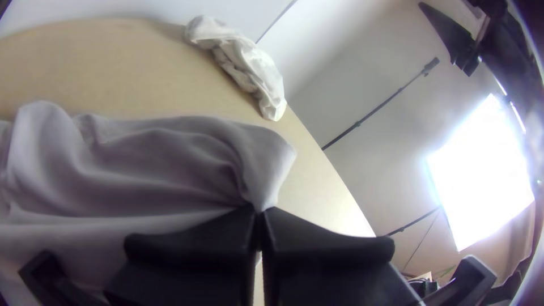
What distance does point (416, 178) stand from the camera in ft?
4.036

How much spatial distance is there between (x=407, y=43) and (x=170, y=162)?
5.748ft

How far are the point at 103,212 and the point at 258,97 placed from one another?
11.94 inches

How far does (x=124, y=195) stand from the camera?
12.6cm

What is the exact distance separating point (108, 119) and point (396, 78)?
1659mm

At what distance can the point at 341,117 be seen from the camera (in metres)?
1.461

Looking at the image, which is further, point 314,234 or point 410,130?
point 410,130

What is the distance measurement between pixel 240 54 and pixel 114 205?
1.047ft

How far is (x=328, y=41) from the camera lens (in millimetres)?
1077

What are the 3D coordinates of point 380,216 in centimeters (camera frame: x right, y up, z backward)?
(112.5, -54.9, -148.6)

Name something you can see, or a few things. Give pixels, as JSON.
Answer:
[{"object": "white panel", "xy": [482, 172]}]

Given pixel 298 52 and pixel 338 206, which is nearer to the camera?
pixel 338 206

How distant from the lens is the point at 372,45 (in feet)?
3.832

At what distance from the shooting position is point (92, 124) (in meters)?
0.133

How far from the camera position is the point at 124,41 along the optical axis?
0.707 feet

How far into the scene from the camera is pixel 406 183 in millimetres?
1297

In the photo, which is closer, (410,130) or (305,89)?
(410,130)

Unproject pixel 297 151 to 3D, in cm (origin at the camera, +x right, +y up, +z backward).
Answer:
(7.1, 0.9, -35.2)
